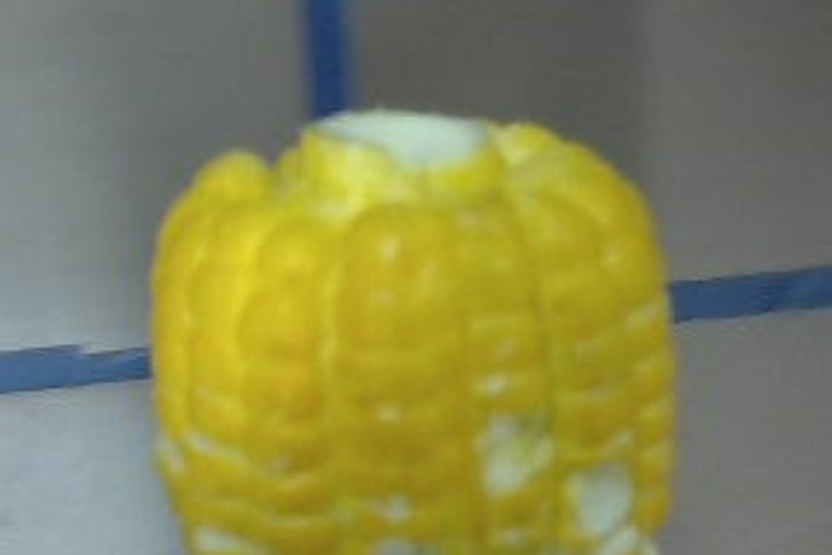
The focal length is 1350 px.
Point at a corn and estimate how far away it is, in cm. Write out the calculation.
Position in the image: (413, 316)
Edge pixels: (176, 505), (667, 505)
Size in pixels = 667 - 176 = 491 px
Real size ~ 5.2 cm
Distance = focal length * real size / size in pixels = 1350 * 5.2 / 491 = 14.3 cm
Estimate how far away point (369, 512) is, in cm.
13.8
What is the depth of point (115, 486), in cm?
34.6
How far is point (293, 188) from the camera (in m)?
0.150
